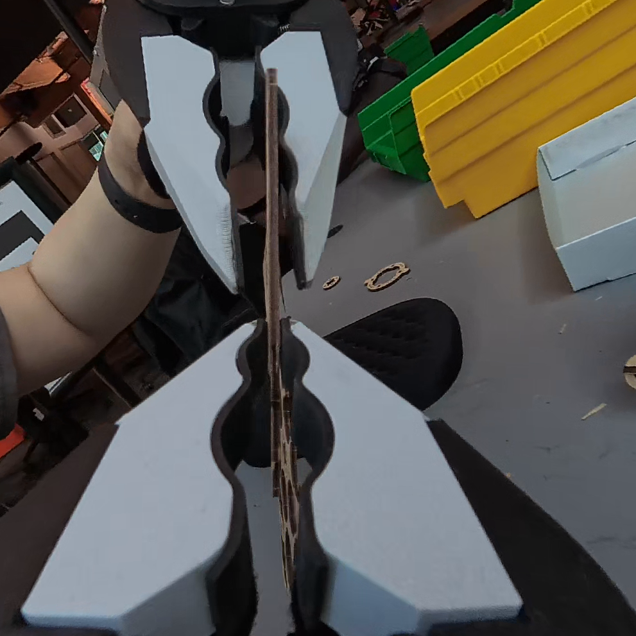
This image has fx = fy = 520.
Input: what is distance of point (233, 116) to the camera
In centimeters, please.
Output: 22.6 centimetres.
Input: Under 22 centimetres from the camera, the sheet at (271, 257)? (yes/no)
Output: Yes.
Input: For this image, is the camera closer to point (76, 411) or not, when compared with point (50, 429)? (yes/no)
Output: No.
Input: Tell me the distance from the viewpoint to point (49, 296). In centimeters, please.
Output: 40.6 centimetres.
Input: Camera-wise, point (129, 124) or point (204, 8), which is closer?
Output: Point (204, 8).
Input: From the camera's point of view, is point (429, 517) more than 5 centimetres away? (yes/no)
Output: Yes.
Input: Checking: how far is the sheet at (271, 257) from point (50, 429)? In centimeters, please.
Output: 303.7 centimetres.
